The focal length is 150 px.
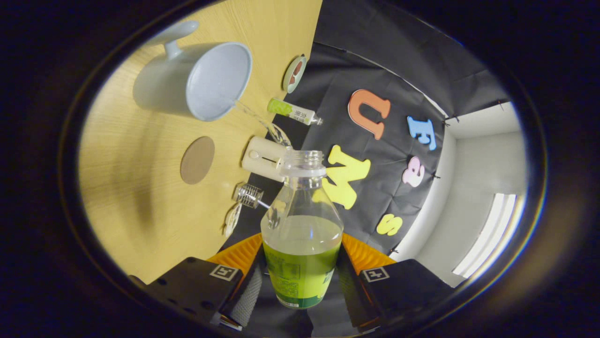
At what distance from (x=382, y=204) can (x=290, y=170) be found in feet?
3.382

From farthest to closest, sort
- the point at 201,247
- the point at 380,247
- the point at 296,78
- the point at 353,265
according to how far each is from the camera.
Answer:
the point at 380,247 > the point at 296,78 > the point at 201,247 > the point at 353,265

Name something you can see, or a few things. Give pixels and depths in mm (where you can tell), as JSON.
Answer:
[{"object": "worktop", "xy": [140, 188]}, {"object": "uncapped bottle", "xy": [301, 235], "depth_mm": 88}, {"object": "cup", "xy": [197, 80], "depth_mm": 100}]

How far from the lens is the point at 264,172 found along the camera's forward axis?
0.493 m

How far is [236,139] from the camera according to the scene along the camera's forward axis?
0.413m

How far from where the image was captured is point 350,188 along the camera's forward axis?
2.868ft

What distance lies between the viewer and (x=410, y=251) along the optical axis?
40.20 inches

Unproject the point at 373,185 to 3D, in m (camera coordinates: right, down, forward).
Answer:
(0.441, 0.099, 0.893)

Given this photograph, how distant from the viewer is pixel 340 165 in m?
0.836

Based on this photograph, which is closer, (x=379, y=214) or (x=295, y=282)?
(x=295, y=282)

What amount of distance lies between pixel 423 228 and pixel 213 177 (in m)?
1.619

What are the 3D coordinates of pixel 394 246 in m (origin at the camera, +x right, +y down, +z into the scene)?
(0.826, 0.774, 1.025)

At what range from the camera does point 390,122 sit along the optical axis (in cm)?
81.3

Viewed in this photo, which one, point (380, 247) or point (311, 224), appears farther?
point (380, 247)

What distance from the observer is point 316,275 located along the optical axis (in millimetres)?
89

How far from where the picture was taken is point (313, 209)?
96 millimetres

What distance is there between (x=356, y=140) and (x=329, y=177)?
0.947ft

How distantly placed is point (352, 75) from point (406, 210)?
45.99 inches
